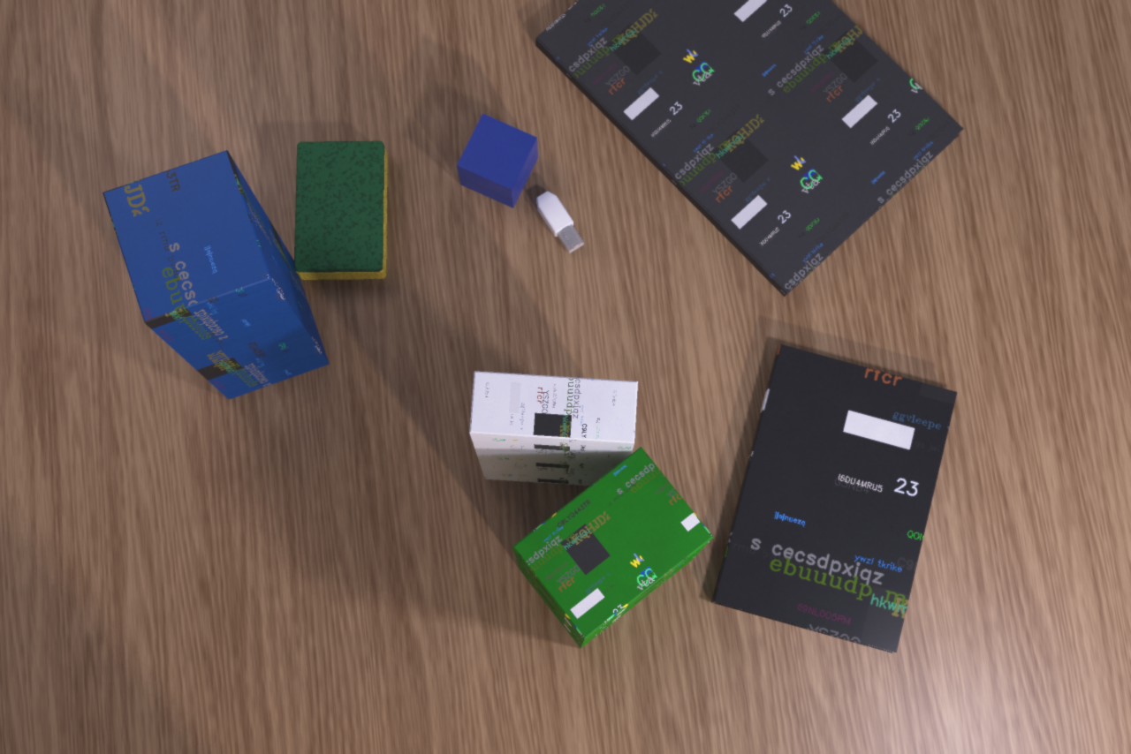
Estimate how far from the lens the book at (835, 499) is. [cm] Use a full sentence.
The camera sees the book at (835, 499) at a depth of 101.9 cm.
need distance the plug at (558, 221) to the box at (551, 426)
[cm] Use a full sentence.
The distance of the plug at (558, 221) from the box at (551, 426) is about 24.2 cm.
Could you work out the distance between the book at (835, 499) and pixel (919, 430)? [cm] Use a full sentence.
The segment joining the book at (835, 499) and pixel (919, 430) has a length of 7.2 cm.
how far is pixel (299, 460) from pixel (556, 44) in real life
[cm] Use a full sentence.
The 3D distance between pixel (556, 44) and pixel (299, 460) comes to 33.2 cm.
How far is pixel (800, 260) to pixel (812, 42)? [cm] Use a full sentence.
Between pixel (800, 260) and pixel (812, 42), the distance is 15.6 cm.
